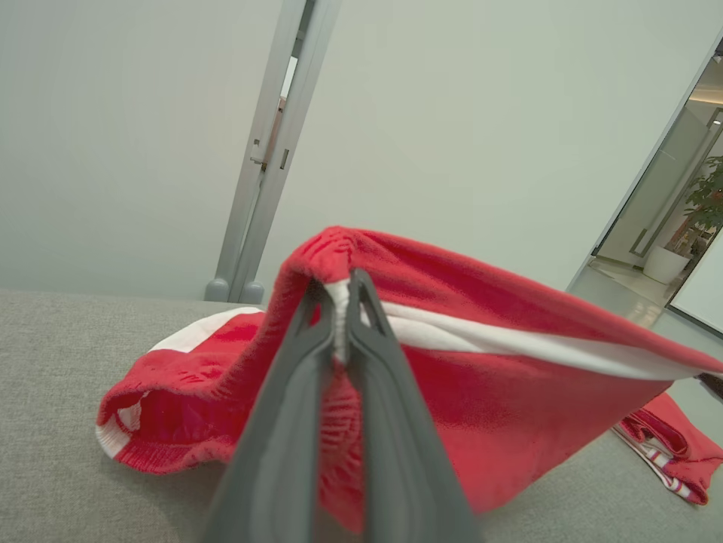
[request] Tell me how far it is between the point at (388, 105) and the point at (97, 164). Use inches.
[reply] 18.9 in
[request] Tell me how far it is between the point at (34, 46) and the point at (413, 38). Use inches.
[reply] 21.7 in
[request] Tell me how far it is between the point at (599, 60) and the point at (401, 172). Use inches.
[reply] 20.4 in
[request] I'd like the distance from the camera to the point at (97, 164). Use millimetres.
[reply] 491 mm
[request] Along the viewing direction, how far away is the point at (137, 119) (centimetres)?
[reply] 48.7 cm
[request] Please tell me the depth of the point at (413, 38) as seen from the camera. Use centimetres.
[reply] 61.2 cm
